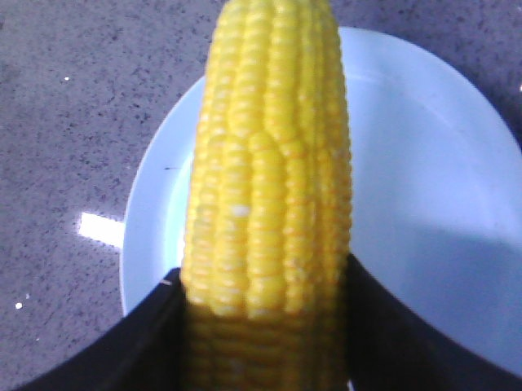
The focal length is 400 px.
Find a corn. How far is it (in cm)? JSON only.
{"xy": [267, 236], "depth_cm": 8.6}
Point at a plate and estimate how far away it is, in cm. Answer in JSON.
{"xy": [437, 158], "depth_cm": 14.5}
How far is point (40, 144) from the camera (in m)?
0.311
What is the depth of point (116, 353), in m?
0.069
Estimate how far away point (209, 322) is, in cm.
8.7
